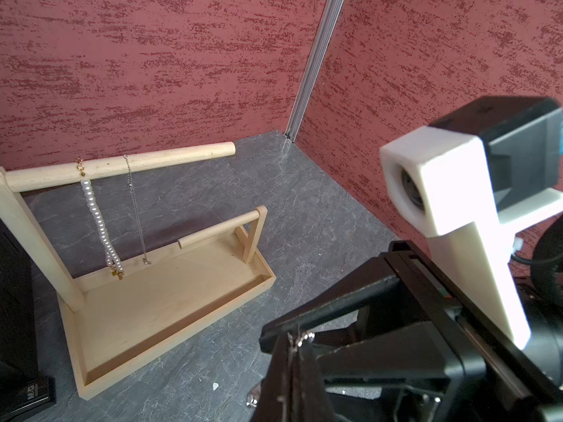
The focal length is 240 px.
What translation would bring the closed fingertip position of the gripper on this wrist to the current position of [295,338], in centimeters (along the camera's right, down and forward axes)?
(0.1, -0.1, 0.1)

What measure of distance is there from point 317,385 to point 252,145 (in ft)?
2.521

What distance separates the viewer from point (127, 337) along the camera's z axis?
371 mm

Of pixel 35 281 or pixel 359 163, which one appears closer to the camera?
pixel 35 281

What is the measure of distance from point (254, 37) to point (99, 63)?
13.19 inches

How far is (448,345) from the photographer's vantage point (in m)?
0.092

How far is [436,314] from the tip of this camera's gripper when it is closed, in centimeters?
6.5

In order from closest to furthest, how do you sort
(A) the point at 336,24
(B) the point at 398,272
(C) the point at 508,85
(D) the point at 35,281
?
1. (B) the point at 398,272
2. (D) the point at 35,281
3. (C) the point at 508,85
4. (A) the point at 336,24

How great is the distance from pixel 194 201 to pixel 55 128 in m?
0.265

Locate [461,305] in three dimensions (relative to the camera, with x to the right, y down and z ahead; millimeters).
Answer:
(85, 42, 108)

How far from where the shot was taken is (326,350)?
139mm

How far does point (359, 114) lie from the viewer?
0.735 meters

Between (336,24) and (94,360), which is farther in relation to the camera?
(336,24)

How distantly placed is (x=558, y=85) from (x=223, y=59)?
700 mm

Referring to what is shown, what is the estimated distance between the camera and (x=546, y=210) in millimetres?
75

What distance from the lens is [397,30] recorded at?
0.590 metres

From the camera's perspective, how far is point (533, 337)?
4.15 inches

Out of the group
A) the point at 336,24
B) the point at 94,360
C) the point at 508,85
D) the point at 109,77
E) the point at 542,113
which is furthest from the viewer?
the point at 336,24

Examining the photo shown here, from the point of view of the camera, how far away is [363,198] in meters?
0.826

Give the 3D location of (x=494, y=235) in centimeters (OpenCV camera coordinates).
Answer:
(7.2, 0.8, 7.7)

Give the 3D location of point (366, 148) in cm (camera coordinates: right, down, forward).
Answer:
(27.8, -19.0, 75.7)

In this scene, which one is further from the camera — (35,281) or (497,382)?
(35,281)

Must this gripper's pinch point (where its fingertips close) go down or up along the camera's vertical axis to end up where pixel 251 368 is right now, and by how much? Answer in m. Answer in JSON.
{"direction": "down", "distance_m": 0.191}

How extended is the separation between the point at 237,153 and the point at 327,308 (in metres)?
0.666

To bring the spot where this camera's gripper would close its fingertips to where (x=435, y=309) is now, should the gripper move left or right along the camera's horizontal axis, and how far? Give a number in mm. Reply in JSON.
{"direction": "right", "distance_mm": 66}

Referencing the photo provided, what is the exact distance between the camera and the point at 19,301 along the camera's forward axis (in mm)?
325

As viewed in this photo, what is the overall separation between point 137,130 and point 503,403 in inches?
25.91
